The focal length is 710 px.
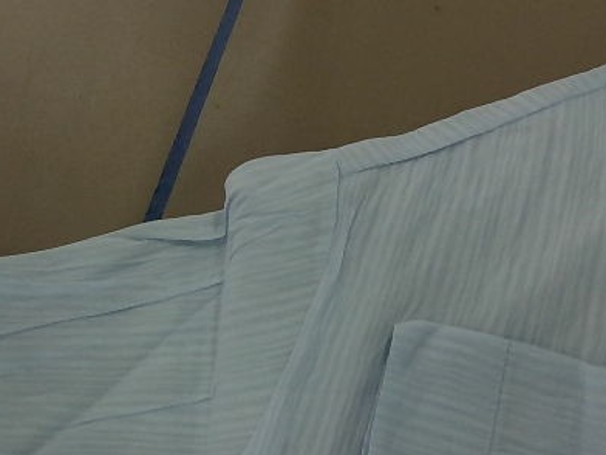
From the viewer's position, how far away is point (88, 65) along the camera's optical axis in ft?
1.413

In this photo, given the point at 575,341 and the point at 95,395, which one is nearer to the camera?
the point at 575,341

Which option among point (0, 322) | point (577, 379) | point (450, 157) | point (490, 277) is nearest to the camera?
point (577, 379)

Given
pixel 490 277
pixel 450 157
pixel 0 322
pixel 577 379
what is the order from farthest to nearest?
pixel 0 322 > pixel 450 157 > pixel 490 277 > pixel 577 379

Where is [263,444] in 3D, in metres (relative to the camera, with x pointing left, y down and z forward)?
(0.017, 0.094, 0.320)

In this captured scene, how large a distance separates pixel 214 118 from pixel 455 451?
20.7 cm

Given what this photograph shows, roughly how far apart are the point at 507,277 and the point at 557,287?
0.020 metres

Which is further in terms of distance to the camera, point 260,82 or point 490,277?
point 260,82

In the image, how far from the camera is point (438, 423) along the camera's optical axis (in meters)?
0.305

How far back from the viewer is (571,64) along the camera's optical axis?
348 mm

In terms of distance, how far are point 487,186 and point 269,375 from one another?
0.133 m

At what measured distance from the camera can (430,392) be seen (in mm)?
310

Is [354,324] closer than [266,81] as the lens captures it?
Yes

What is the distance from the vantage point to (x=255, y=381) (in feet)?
1.085

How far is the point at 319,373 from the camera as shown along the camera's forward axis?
326mm

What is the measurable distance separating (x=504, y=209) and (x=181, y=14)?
0.226 meters

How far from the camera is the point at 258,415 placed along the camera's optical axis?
32.5 centimetres

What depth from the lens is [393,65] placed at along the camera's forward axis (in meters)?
0.374

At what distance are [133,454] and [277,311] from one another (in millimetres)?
92

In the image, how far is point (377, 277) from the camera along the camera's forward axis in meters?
0.334

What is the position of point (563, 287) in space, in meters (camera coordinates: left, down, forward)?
(-0.109, 0.025, 0.312)

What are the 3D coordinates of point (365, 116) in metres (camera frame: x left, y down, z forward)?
(-0.032, -0.057, 0.367)

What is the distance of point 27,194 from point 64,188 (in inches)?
0.96
